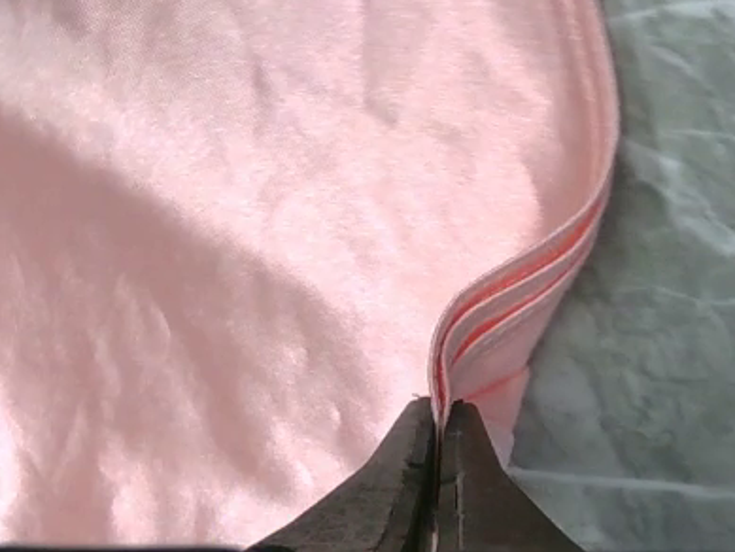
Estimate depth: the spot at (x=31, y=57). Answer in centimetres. approx. 21.5 centimetres
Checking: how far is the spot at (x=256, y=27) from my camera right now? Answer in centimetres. approx. 18.6 centimetres
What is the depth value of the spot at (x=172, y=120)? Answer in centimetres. approx. 20.1 centimetres
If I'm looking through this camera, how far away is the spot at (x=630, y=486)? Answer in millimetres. approx. 170 millimetres
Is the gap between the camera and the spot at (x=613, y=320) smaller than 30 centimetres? yes
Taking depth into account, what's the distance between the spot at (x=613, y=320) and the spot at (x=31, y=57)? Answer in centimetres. approx. 16.8 centimetres
